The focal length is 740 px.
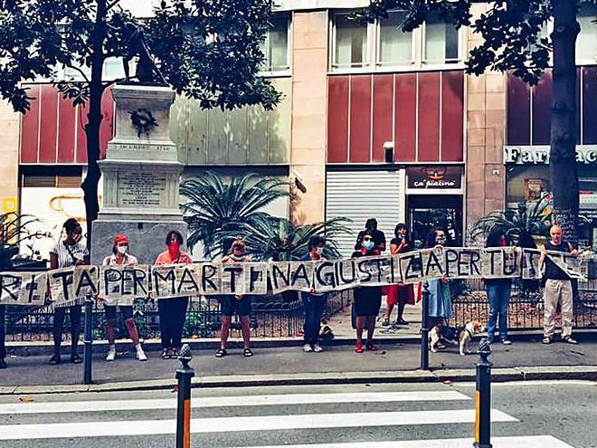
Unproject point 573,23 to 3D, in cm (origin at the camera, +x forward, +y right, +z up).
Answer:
(1529, 563, 410)

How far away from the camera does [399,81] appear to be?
74.6 feet

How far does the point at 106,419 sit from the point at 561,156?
11.2 m

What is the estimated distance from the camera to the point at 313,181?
23.1 m

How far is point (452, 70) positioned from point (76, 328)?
15.9 metres

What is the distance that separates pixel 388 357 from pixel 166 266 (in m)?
3.37

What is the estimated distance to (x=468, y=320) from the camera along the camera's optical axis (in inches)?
511

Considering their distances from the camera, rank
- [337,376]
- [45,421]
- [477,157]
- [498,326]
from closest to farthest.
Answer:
1. [45,421]
2. [337,376]
3. [498,326]
4. [477,157]

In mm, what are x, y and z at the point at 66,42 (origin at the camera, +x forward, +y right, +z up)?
(15411, -4900, 3840)

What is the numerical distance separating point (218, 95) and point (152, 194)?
5024 millimetres

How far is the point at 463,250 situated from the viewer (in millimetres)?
11057

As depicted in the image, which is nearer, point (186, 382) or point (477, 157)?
point (186, 382)

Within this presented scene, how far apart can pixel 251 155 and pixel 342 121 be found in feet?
10.0

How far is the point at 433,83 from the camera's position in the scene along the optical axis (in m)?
22.5

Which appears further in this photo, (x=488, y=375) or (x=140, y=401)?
(x=140, y=401)

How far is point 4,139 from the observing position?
79.8 feet

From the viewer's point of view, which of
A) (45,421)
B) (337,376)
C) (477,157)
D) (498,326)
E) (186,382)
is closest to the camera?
(186,382)

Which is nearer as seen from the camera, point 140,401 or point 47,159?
point 140,401

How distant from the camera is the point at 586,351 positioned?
1086 centimetres

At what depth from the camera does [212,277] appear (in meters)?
10.4

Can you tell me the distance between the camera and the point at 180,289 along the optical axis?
10.3m

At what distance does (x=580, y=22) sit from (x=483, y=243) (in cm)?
737

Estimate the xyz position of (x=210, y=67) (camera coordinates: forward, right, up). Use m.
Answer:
(16.73, -2.01, 3.57)
